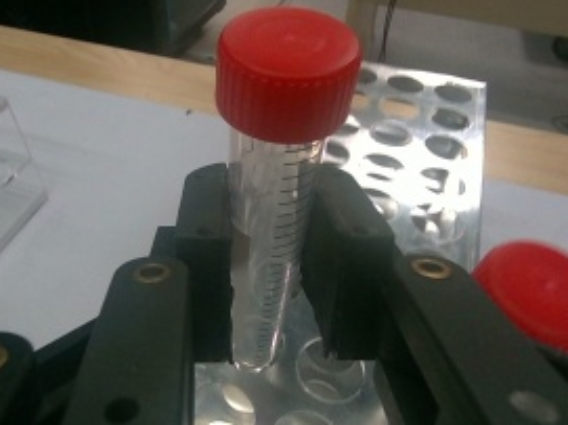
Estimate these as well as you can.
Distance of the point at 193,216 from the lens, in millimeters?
79
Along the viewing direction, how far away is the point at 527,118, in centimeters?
164.1
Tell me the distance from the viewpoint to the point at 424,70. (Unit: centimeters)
183.1
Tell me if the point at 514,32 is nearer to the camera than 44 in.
no
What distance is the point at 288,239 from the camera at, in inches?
3.3
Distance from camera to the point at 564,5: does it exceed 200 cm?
no
